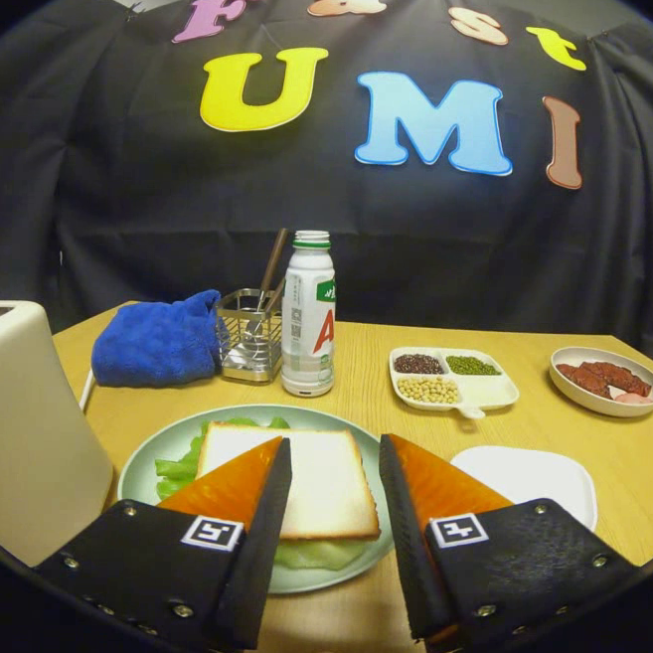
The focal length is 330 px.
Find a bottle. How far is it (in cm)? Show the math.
Pixel: (310, 272)
Endpoints: (281, 312), (333, 314)
Size in the image = √((333 - 281)² + (314 - 312)²) = 52 px
Actual size ≈ 5.4 cm
Distance from the camera = focal length · actual size / size in the image = 330 · 5.4 / 52 = 34.3 cm
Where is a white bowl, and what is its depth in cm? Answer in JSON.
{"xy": [571, 355], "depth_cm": 43.2}
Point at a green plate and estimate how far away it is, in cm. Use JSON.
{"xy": [168, 441], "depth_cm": 23.0}
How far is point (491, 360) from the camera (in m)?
0.434
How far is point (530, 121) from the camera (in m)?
0.543
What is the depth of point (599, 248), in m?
0.625
